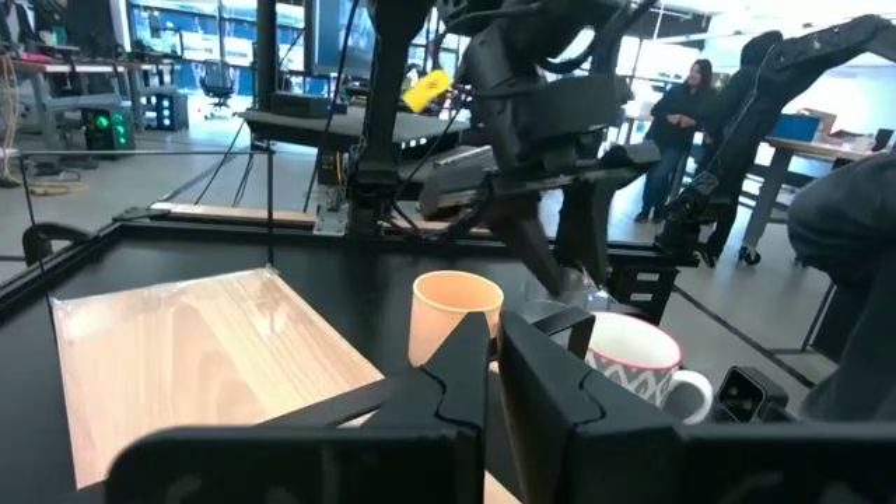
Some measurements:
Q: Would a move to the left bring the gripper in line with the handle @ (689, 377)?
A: No.
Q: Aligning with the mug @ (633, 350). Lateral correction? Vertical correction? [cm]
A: right: 12.3 / down: 12.4
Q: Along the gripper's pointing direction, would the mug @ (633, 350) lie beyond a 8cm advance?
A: Yes.
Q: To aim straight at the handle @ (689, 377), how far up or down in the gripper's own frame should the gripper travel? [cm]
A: down: 14.0
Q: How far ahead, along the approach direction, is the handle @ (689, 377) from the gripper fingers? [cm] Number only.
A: 18.3
